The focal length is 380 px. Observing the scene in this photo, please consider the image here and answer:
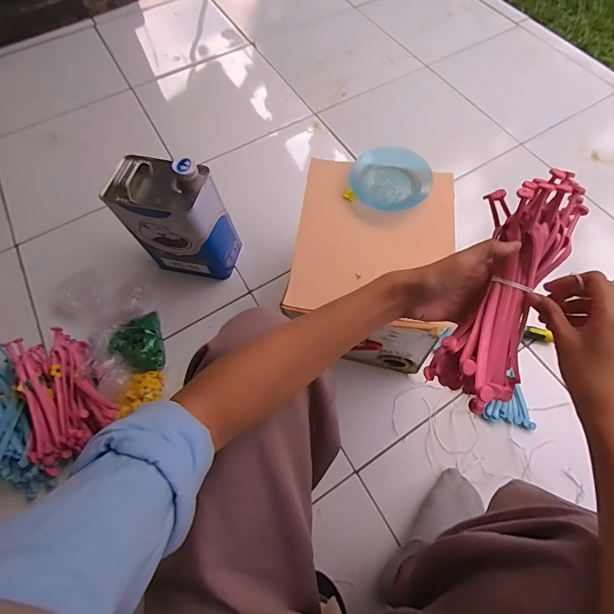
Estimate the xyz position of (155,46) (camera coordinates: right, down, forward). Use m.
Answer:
(-0.550, -0.954, 1.350)

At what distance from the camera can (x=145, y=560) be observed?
0.828 ft

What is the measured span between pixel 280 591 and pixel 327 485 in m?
0.251

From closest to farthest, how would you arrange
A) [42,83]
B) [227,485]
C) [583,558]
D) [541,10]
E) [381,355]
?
[583,558]
[227,485]
[381,355]
[42,83]
[541,10]

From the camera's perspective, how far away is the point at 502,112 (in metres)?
1.008

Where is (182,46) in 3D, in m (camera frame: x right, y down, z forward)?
(-0.494, -1.045, 1.470)

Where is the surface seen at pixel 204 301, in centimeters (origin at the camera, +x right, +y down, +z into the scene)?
(-21.2, -1.6, 82.6)

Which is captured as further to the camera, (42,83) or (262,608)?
(42,83)

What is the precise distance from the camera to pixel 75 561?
0.685 ft

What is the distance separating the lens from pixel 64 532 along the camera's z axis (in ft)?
0.698

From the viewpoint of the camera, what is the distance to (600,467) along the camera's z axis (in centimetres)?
27.3

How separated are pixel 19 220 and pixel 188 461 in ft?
2.996

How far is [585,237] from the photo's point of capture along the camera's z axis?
32.34 inches

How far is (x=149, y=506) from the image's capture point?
248 millimetres

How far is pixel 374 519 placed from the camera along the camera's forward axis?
642mm

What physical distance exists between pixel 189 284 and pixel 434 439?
0.579 metres

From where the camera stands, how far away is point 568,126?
0.907 m

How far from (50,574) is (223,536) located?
0.211 metres

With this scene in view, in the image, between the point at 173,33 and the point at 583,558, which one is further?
the point at 173,33

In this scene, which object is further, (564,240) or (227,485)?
(227,485)

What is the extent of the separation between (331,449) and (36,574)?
1.008 feet

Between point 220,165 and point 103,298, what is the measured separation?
0.400m

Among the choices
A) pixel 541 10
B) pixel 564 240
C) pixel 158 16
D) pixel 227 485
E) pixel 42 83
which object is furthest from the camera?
pixel 541 10
